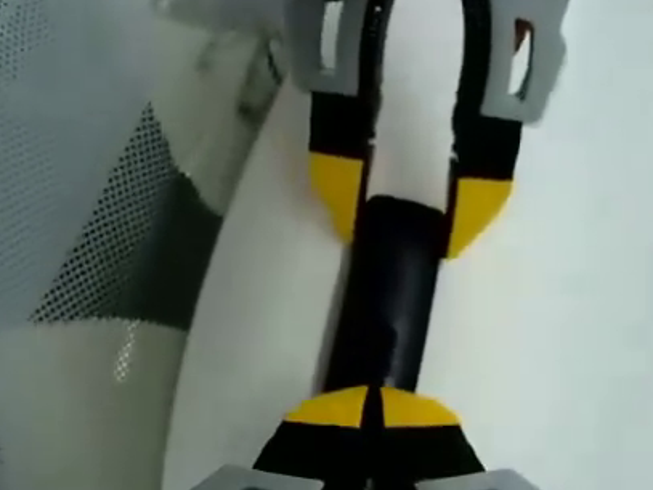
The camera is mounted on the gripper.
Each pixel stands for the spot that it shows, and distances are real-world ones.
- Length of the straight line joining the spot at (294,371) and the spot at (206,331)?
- 4.6 cm.
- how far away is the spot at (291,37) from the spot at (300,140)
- 7.7 cm.
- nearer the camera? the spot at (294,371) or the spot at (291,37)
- The spot at (291,37).
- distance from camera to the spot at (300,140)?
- 17.4 cm.
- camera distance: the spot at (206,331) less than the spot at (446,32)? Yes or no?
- Yes.
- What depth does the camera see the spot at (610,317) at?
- 13.6 cm.
